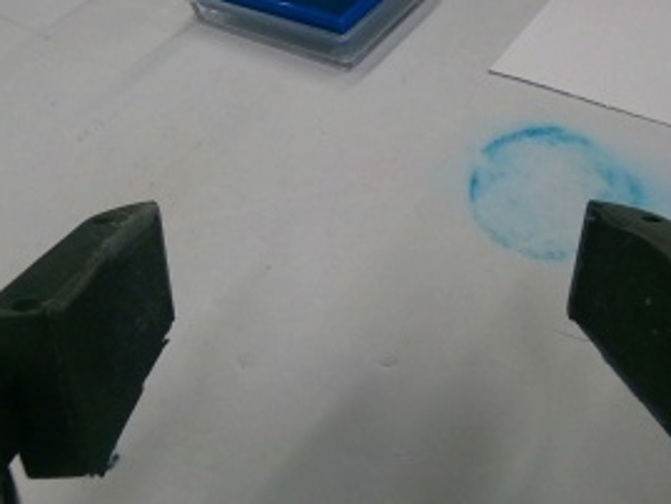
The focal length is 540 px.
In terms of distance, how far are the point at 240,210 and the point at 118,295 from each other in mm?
88

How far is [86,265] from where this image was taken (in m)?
0.078

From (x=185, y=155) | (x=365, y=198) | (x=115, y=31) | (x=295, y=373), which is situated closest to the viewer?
(x=295, y=373)

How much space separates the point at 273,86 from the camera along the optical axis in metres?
0.205

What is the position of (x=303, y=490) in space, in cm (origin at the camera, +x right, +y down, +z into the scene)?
(-0.7, 5.2, 11.7)

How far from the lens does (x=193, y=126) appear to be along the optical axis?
0.656 ft

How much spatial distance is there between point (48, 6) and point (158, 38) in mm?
87

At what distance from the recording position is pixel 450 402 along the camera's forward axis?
122 millimetres

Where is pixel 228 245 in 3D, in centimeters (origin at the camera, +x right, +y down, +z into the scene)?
(-3.2, -0.2, 16.2)

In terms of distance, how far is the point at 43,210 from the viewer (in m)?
0.188

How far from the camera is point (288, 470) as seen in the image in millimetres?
120

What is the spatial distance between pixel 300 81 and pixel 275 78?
0.011m

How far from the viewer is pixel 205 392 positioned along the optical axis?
0.136 m

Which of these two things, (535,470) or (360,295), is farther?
(360,295)

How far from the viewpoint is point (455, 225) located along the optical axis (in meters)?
0.151

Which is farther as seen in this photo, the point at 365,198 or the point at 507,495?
the point at 365,198

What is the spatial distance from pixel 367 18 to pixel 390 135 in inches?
2.04
